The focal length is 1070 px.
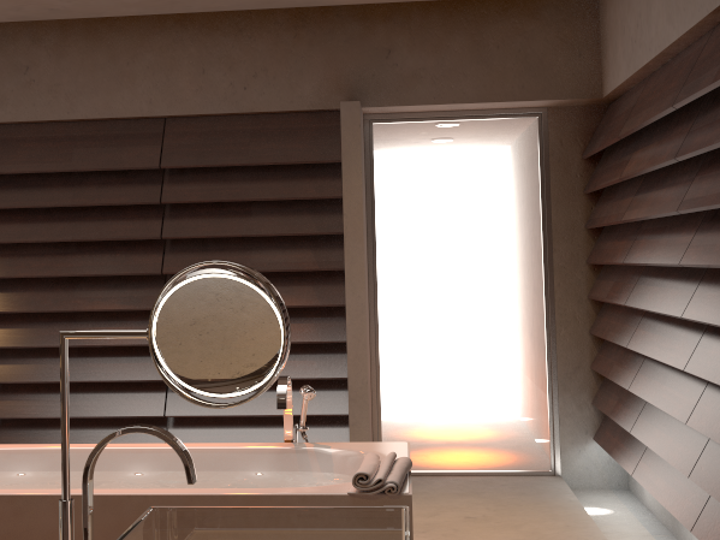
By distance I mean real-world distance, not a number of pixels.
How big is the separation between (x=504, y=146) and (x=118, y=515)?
3.41 m

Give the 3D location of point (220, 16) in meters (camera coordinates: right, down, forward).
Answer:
(-0.76, -1.38, 5.69)

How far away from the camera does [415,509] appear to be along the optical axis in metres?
5.18

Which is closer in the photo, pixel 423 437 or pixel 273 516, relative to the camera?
pixel 273 516

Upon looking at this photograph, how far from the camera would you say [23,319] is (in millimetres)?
5757

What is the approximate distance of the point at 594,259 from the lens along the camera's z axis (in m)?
5.66

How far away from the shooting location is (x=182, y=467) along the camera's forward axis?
4.02 metres

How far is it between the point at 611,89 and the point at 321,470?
8.49ft

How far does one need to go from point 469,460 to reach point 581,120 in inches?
76.7

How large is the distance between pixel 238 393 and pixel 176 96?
456cm

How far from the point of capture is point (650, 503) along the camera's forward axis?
212 inches

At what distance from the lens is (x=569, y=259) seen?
5.89 meters

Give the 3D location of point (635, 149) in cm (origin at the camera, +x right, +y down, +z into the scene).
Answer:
(124, -55, 489)

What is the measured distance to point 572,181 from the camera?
588cm

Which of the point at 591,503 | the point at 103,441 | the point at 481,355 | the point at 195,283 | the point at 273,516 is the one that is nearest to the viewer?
the point at 195,283

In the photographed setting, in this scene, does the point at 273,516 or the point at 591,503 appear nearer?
the point at 273,516

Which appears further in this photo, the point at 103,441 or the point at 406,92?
the point at 406,92

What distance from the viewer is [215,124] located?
227 inches

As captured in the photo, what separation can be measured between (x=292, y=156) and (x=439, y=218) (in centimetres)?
91

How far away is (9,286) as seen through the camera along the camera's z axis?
18.9ft

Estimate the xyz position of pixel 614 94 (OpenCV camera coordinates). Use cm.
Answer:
(130, -90, 550)

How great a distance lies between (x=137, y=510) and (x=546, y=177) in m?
3.38

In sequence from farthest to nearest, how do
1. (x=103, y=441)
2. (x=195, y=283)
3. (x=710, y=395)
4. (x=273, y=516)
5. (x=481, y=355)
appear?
(x=481, y=355) > (x=710, y=395) > (x=273, y=516) > (x=103, y=441) > (x=195, y=283)
